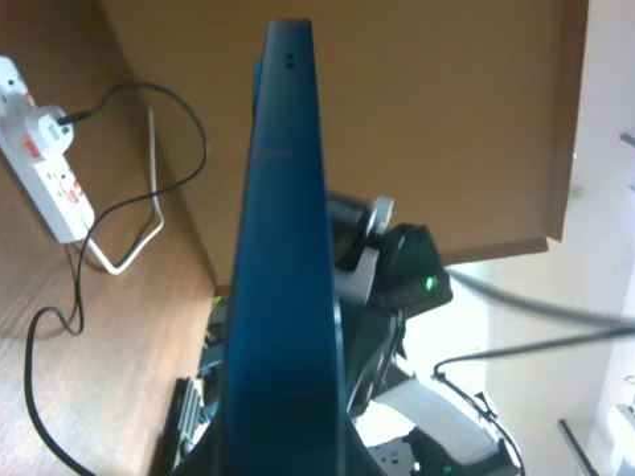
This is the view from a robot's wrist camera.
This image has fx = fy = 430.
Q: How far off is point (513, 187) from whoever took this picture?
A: Seen from the camera, point (513, 187) lies at a depth of 91.6 centimeters.
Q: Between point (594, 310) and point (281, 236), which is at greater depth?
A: In this photo, of point (594, 310) and point (281, 236), the more distant one is point (594, 310).
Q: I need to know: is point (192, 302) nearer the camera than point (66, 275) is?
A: no
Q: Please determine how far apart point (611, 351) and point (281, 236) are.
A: The 3D distance between point (611, 351) and point (281, 236) comes to 403.3 centimeters.
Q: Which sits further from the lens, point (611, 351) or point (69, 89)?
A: Between point (69, 89) and point (611, 351), the greater distance from the camera belongs to point (611, 351).
